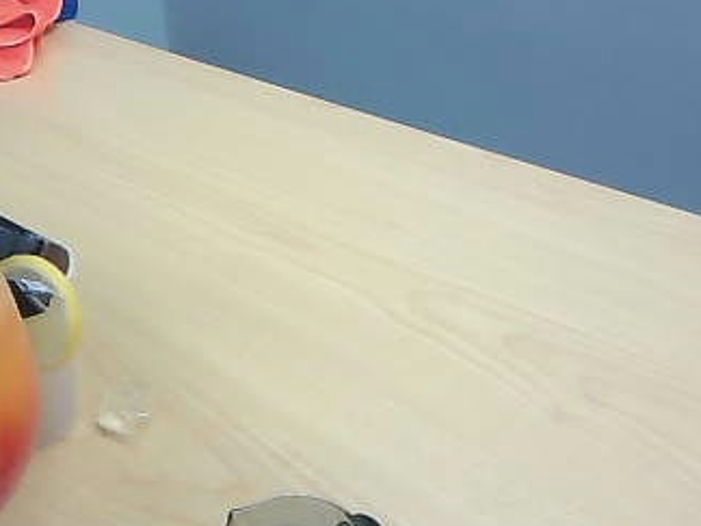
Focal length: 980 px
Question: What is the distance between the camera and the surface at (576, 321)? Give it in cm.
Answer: 58.9cm.

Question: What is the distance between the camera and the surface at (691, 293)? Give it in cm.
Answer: 61.1cm.

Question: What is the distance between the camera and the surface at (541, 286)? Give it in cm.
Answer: 61.8cm.

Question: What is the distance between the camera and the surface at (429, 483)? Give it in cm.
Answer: 48.3cm.

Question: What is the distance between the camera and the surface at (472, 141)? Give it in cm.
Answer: 205.4cm.

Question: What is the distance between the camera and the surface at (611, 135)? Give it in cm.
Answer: 183.9cm.

